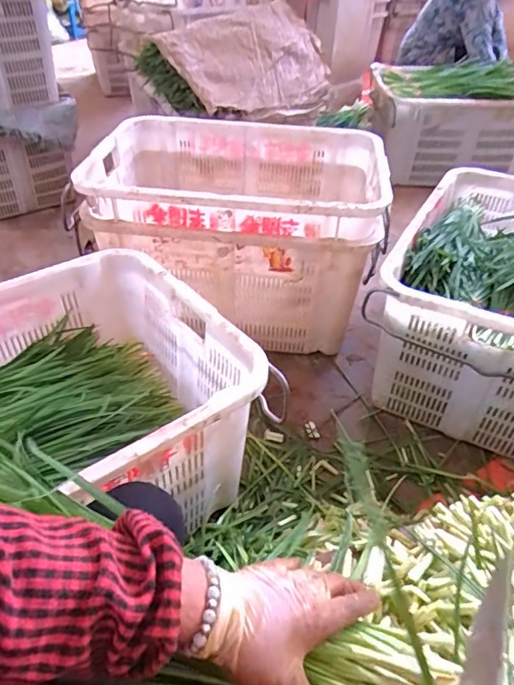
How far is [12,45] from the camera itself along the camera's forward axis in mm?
1466

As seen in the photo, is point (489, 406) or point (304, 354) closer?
point (489, 406)

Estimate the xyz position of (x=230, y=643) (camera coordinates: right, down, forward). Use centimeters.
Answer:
(-1.7, 19.6, 32.0)

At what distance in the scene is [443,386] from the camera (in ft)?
3.354

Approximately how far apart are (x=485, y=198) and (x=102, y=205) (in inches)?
40.69

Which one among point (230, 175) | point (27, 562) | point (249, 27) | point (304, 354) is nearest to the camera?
point (27, 562)

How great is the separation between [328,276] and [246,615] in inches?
35.12

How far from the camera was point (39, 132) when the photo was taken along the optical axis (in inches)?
60.29

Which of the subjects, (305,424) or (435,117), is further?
(435,117)

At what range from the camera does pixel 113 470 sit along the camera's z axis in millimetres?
594

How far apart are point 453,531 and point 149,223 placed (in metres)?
0.831

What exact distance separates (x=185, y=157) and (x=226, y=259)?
0.496 meters

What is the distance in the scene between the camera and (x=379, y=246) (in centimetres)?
108.9

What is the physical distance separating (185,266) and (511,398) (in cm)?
73.3

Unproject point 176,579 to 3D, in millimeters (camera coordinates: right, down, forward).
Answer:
(-50, 147, 304)

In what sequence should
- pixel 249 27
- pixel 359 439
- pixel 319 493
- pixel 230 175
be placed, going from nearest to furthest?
pixel 319 493, pixel 359 439, pixel 230 175, pixel 249 27

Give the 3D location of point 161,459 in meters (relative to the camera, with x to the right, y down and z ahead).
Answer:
(-0.130, 0.160, 0.672)

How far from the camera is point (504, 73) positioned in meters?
2.162

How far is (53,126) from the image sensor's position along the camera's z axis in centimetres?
158.3

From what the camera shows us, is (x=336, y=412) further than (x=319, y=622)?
Yes

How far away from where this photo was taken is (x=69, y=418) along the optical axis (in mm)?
795

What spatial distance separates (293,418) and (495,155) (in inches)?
68.27

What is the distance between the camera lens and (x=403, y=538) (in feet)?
1.910
